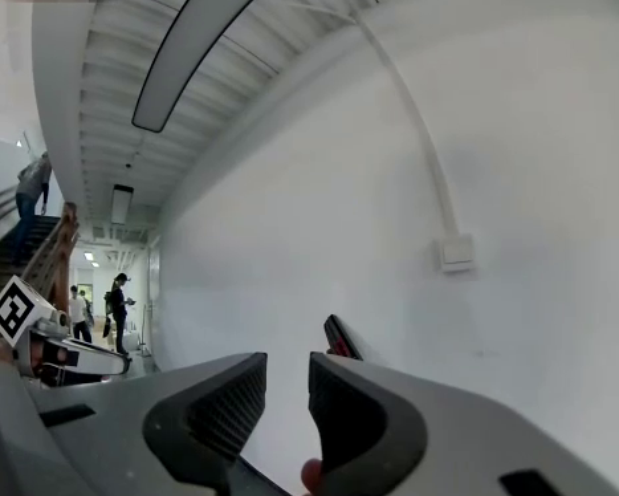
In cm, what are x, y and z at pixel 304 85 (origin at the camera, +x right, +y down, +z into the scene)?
(-1.1, -85.2, 89.5)

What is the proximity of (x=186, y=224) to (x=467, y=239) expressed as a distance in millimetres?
2035

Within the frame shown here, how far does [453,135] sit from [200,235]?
64.22 inches

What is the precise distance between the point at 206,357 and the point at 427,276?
5.111 feet

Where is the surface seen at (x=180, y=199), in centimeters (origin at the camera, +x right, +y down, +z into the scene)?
(-139.1, -54.4, 190.6)

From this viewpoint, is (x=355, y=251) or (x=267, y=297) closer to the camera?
(x=355, y=251)

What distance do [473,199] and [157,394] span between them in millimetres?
676

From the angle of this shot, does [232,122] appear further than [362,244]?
Yes

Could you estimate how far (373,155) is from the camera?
0.658m

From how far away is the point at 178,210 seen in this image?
6.326 ft

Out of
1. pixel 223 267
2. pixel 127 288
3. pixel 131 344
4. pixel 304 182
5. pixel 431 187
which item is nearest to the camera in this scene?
pixel 431 187

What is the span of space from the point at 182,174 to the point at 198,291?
1388mm

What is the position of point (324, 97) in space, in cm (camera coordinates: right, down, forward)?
(7.9, -69.2, 80.9)

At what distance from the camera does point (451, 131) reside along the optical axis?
0.499 m

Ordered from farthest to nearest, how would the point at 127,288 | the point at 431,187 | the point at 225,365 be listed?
the point at 127,288, the point at 431,187, the point at 225,365

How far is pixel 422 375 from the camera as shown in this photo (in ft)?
1.621

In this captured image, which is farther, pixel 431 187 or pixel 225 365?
pixel 431 187

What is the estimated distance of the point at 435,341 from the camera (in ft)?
1.611

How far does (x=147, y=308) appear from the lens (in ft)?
9.021

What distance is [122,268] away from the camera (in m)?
4.215

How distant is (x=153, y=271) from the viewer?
8.491 ft

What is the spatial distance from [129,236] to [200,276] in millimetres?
3014

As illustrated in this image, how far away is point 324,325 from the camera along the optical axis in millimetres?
686
